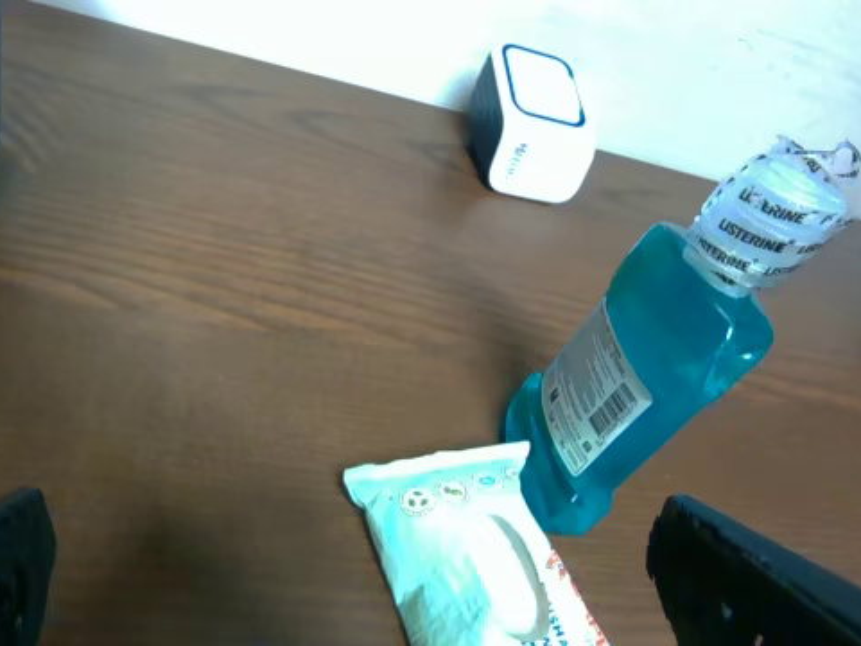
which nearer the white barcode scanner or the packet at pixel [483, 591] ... the packet
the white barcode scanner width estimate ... 116 millimeters
